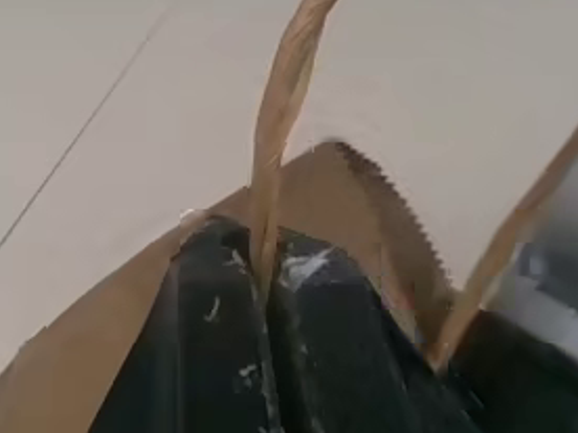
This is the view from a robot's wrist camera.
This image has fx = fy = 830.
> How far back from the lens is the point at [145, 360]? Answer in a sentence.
Along the camera's viewing axis, the point at [145, 360] is 2.7 in out.
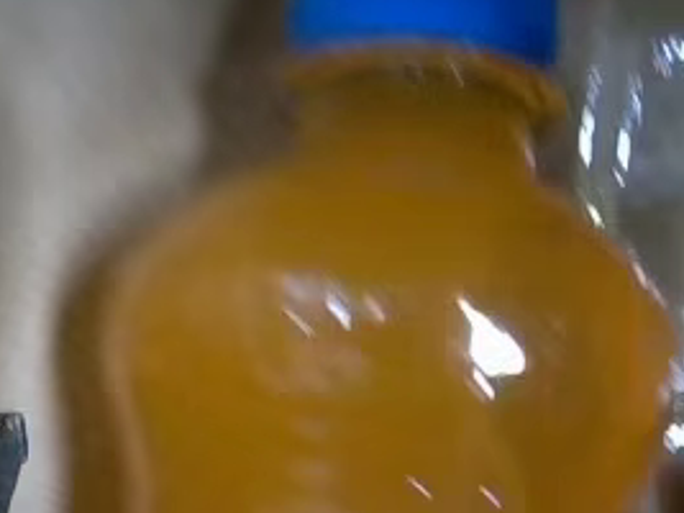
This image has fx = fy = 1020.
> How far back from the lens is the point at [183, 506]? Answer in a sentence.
Along the camera's viewing axis, the point at [183, 506] is 3.5 in out.
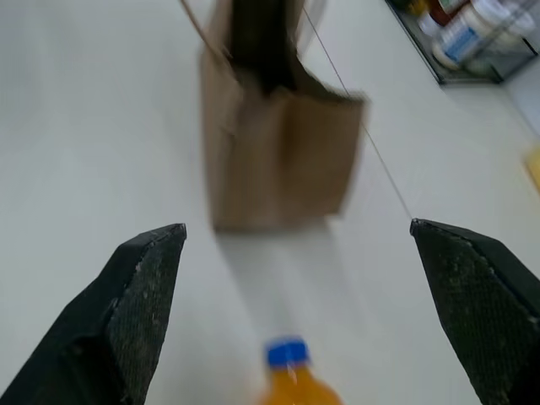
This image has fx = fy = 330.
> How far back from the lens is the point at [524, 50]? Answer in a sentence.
Along the camera's viewing axis, the point at [524, 50] is 23.8 in out.
